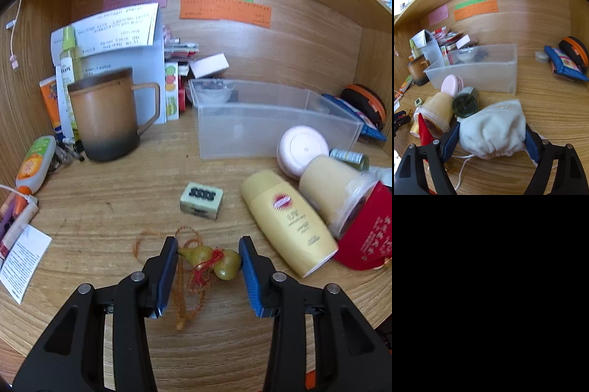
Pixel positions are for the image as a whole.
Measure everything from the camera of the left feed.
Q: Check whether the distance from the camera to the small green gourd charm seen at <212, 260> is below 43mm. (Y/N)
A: N
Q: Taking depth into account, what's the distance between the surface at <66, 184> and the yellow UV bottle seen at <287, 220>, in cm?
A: Going straight from the surface at <66, 184> to the yellow UV bottle seen at <287, 220> covers 25.3cm.
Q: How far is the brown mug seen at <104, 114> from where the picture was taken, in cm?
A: The depth of the brown mug seen at <104, 114> is 18.3cm.
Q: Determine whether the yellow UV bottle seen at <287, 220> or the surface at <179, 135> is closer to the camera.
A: For the yellow UV bottle seen at <287, 220> versus the surface at <179, 135>, closer to the camera is the yellow UV bottle seen at <287, 220>.
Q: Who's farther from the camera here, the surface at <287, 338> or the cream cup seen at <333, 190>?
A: Of the surface at <287, 338> and the cream cup seen at <333, 190>, the more remote from the camera is the cream cup seen at <333, 190>.
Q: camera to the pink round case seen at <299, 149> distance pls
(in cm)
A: Looking through the camera, the pink round case seen at <299, 149> is about 17.4cm away.
